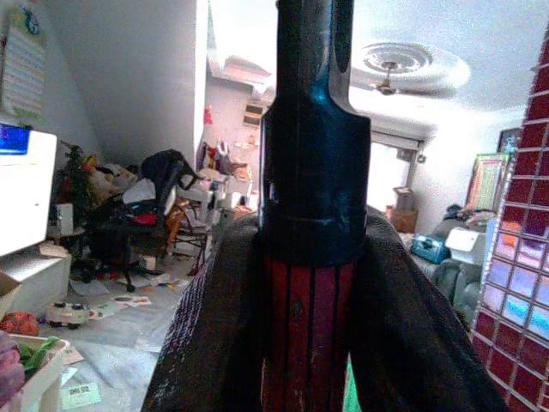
In three-dimensional space, how far apart are the spot at pixel <346, 198> and the red handle at <307, 339>?

3.0 centimeters

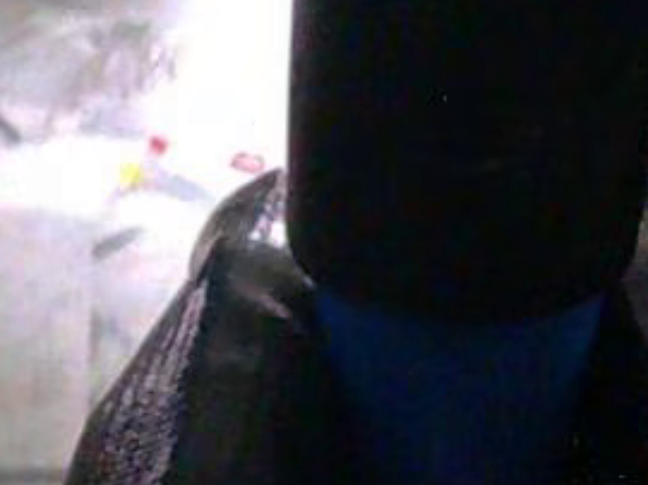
In three-dimensional space, how far apart are the blue shaft at <454, 430> and the spot at pixel <428, 476>?

0.4 centimeters

